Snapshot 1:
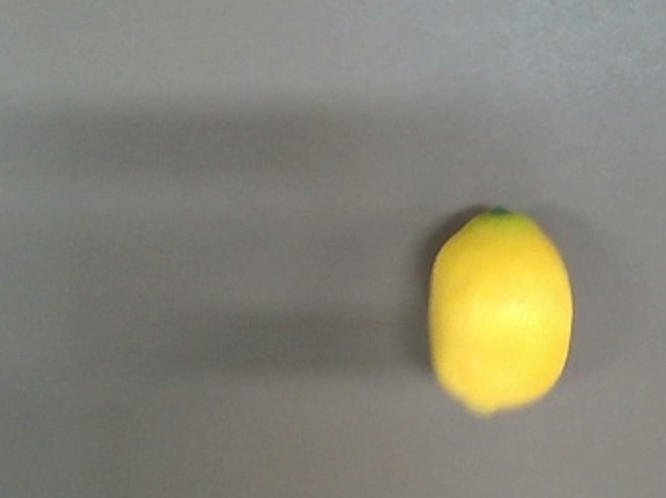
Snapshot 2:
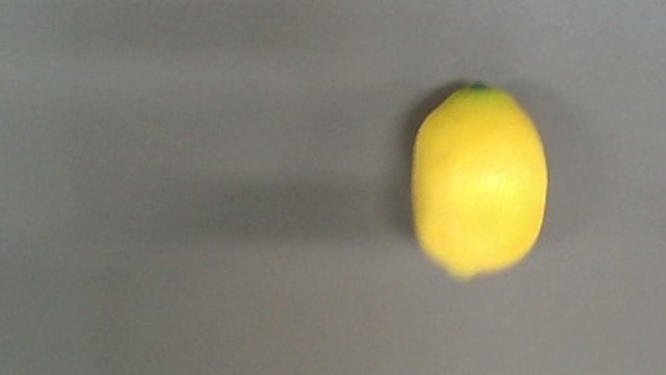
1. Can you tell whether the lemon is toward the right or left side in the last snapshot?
Right.
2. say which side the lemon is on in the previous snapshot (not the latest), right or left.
Right.
